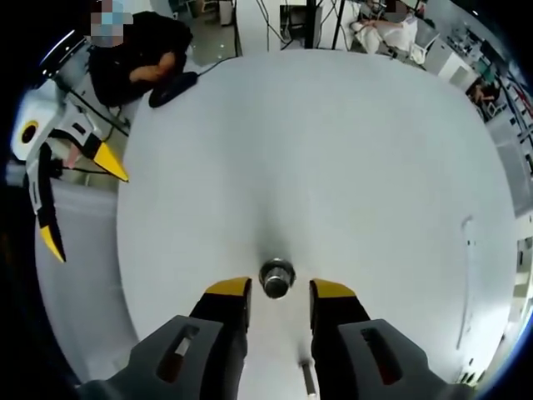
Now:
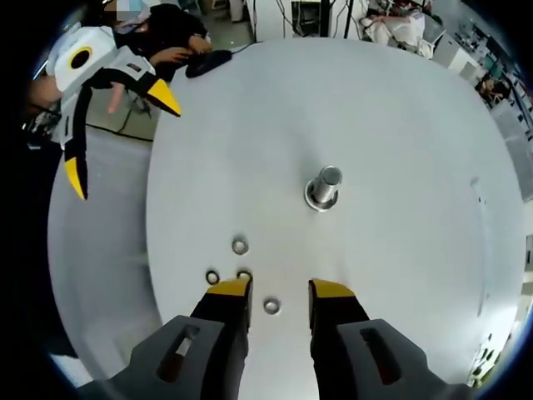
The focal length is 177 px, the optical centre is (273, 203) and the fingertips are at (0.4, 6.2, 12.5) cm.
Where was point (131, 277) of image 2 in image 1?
[113, 307]
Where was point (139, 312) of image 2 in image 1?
[123, 338]
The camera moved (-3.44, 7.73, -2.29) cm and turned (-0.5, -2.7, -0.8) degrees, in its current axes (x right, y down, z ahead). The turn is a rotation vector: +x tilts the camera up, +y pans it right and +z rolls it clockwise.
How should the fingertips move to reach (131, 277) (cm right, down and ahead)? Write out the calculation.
Match in image 1: (113, 307)
Lens distortion: too large to triangulate
Estimated depth ≈ 18.7 cm
Right of the camera ≈ -21.7 cm
Down from the camera ≈ 11.4 cm
Offset = (right, down, depth) - fingertips = (-21.7, 11.4, 18.7) - (0.4, 6.2, 12.5) = (-22.1, 5.2, 6.2) cm
Between the fingers? no
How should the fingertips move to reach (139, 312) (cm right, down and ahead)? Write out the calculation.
Match in image 1: (123, 338)
Lens distortion: too large to triangulate
Estimated depth ≈ 17.1 cm
Right of the camera ≈ -20.4 cm
Down from the camera ≈ 16.6 cm
Offset = (right, down, depth) - fingertips = (-20.4, 16.6, 17.1) - (0.4, 6.2, 12.5) = (-20.8, 10.4, 4.6) cm
Between the fingers? no
